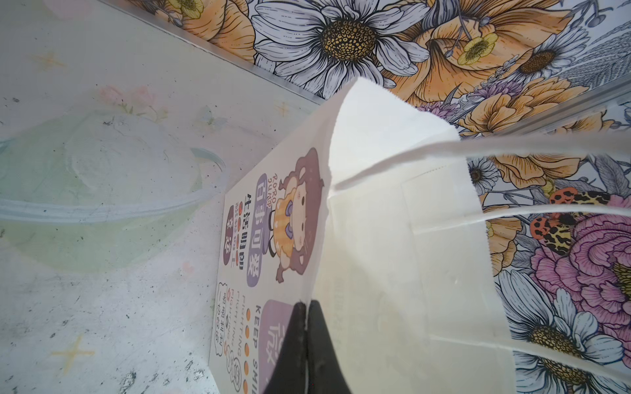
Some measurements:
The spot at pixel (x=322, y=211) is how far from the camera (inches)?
3.7 inches

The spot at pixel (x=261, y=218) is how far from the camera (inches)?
6.6 inches

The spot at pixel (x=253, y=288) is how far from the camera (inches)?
6.2 inches

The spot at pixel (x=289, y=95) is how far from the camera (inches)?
18.7 inches

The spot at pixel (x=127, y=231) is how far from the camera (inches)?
10.7 inches

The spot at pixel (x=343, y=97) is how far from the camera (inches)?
4.7 inches

